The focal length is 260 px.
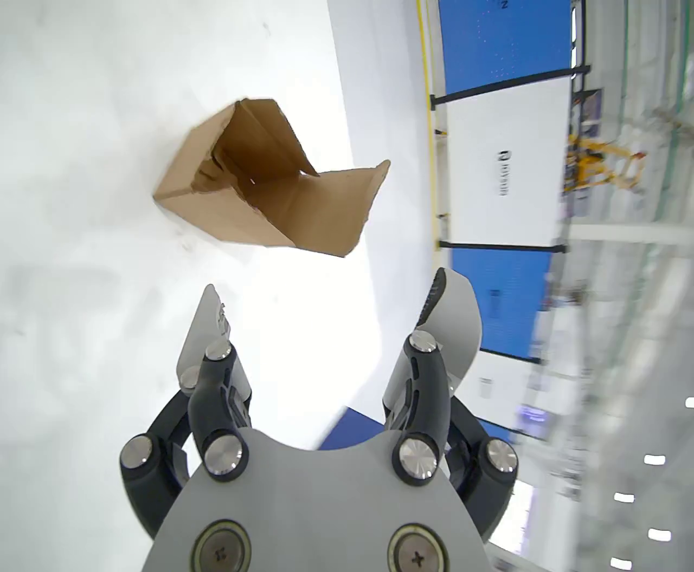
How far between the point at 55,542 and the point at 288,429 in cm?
27.0

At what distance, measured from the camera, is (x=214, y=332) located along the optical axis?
10.7 centimetres

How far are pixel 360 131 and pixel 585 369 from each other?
4.003 m

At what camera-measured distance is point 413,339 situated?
0.302 feet

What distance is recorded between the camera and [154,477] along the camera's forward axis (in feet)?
0.221

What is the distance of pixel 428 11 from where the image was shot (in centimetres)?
196.1

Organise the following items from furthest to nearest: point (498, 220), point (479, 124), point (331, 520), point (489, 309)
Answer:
point (489, 309) > point (498, 220) > point (479, 124) > point (331, 520)

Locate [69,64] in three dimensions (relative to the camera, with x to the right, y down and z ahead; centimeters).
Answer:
(-18.8, -16.2, 17.1)

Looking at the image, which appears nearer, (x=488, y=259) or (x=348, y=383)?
(x=348, y=383)

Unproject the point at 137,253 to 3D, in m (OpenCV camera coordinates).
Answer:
(-0.166, -0.026, 0.227)

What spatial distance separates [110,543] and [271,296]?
0.292m

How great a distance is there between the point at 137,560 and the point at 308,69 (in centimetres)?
61.7

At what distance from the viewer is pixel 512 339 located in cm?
300.4

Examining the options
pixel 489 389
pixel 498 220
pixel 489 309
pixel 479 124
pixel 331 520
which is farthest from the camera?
pixel 489 389

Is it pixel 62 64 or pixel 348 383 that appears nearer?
pixel 62 64

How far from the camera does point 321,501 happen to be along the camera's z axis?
5.2 centimetres

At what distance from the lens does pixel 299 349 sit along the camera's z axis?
399 mm

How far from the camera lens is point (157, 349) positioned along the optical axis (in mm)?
249

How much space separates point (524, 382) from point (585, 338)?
942mm

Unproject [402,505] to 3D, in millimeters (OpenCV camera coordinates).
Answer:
(15, 45, 51)

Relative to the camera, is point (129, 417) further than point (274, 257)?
No

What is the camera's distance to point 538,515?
3647 millimetres

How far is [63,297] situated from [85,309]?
1.7 cm
